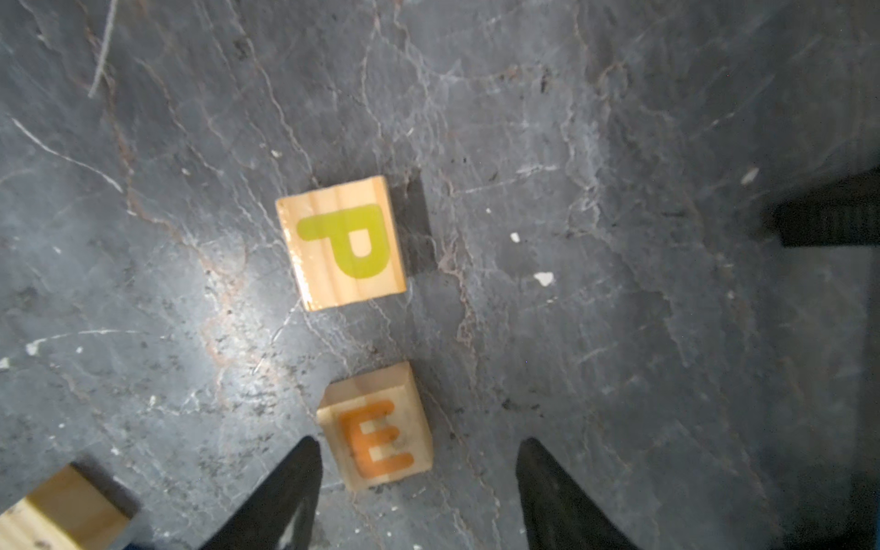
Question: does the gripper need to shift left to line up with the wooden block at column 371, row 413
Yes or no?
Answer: Yes.

